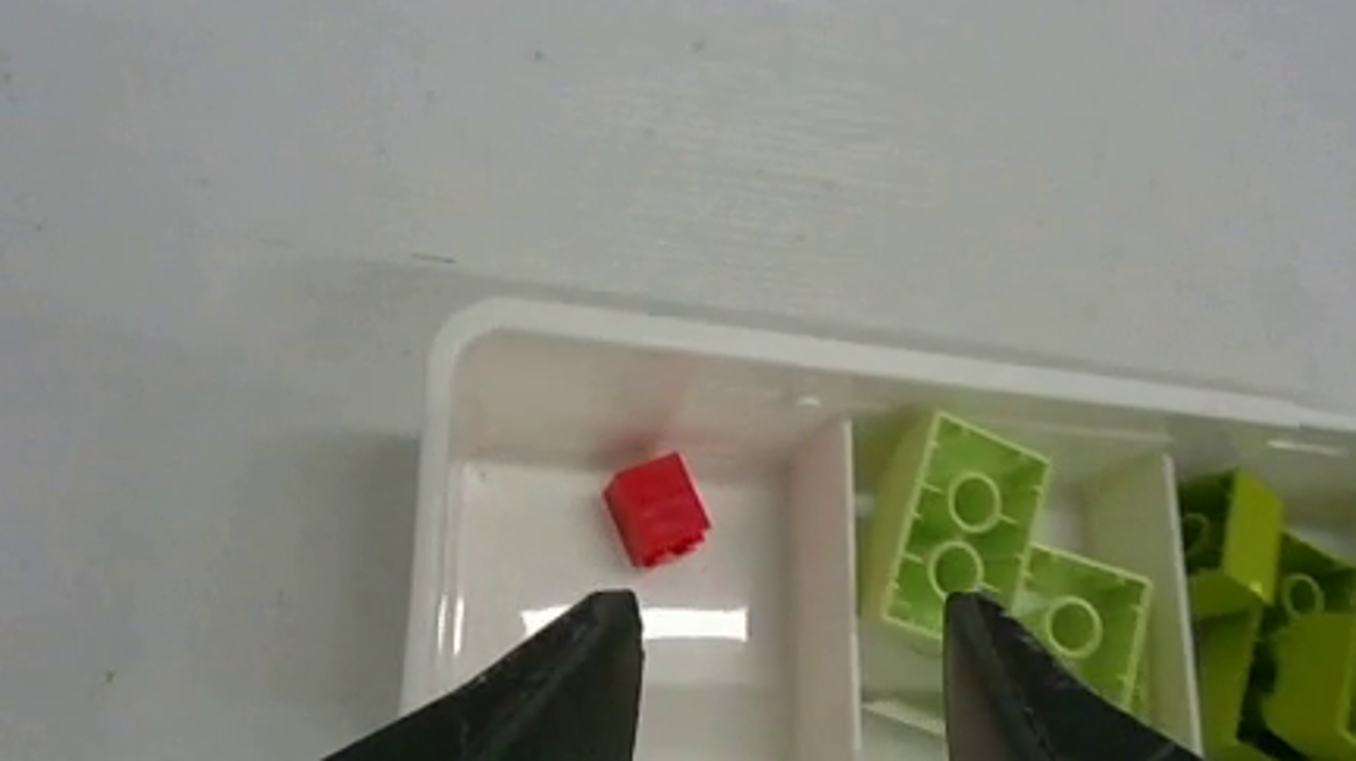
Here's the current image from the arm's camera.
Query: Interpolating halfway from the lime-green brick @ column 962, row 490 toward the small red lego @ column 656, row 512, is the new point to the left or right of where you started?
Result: Left.
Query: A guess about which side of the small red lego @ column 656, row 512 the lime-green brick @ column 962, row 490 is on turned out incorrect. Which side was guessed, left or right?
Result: Left.
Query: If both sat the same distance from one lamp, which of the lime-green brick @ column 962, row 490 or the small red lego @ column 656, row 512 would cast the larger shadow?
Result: The lime-green brick.
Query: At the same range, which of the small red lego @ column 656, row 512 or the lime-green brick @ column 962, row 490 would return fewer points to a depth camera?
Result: The small red lego.
